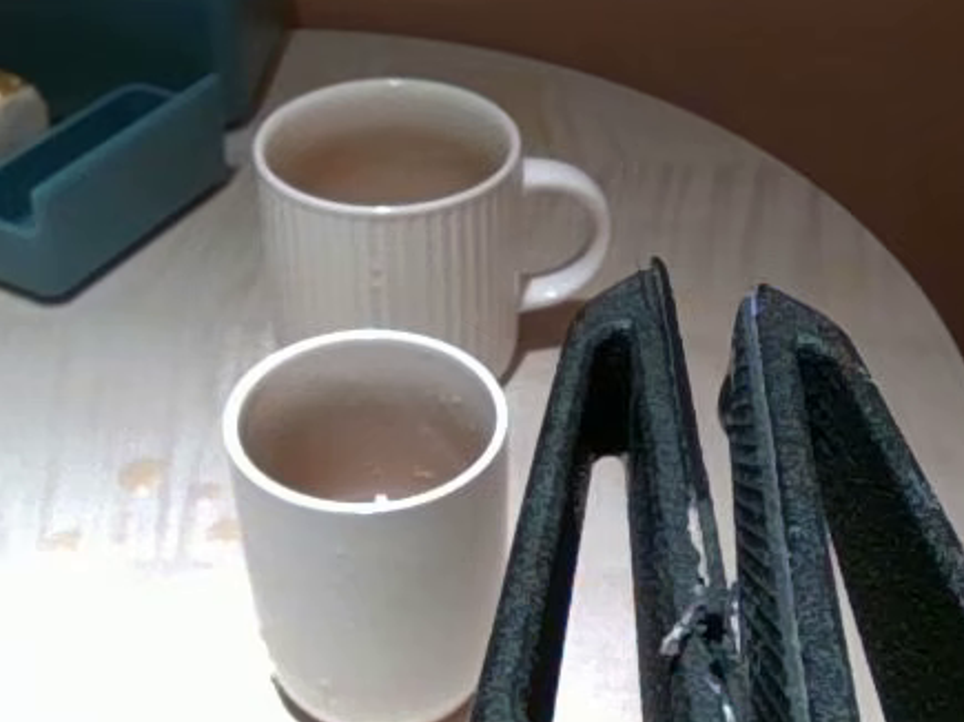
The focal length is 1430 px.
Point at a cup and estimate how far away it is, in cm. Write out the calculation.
Location: (411, 145)
Opposite edges: (260, 196), (607, 249)
Span in pixels = √((607 - 260)² + (249 - 196)²) = 351 px
True span ≈ 13.1 cm
Distance from the camera = focal length · true span / span in pixels = 1430 · 13.1 / 351 = 53.4 cm
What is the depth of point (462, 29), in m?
0.794
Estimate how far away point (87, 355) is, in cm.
55.5
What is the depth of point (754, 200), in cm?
65.9
